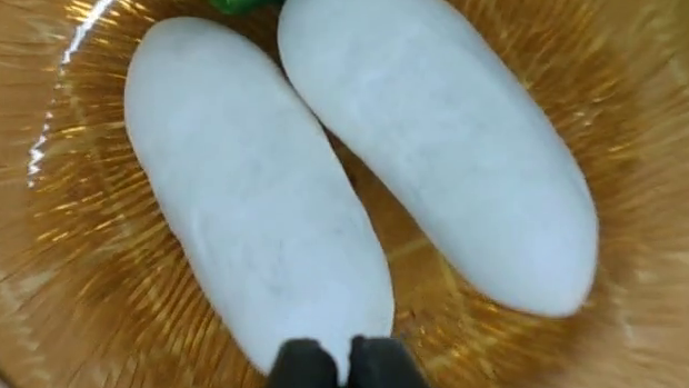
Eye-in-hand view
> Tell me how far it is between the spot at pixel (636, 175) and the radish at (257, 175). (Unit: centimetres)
11.9 centimetres
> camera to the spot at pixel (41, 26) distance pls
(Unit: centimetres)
30.2 centimetres
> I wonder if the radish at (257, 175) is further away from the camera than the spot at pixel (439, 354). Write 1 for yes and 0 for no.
0
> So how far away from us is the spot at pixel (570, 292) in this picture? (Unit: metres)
0.279 metres
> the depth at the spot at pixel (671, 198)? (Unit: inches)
12.1 inches
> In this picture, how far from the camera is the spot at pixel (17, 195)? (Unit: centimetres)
31.2 centimetres
